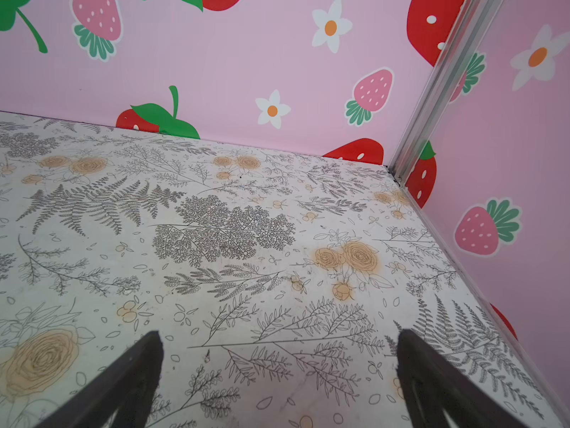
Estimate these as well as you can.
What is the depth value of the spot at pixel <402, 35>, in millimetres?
375 mm
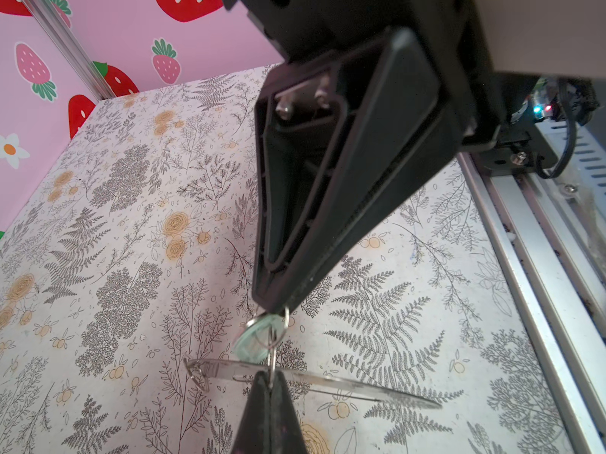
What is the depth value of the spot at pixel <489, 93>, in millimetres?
102 mm
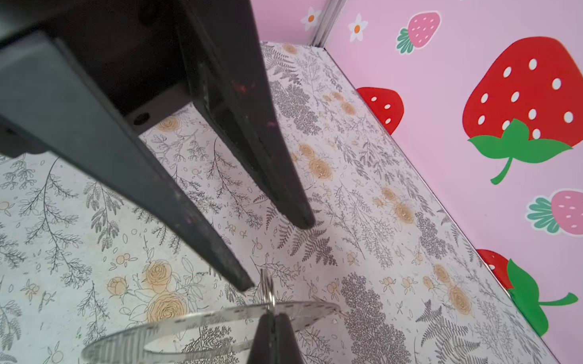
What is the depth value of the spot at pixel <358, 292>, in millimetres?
374 mm
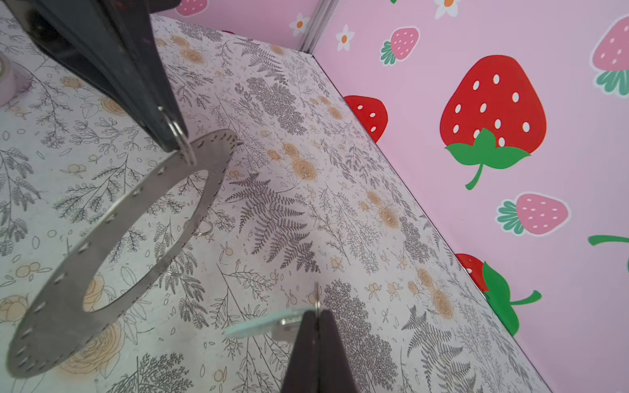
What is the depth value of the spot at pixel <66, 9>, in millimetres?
83 mm
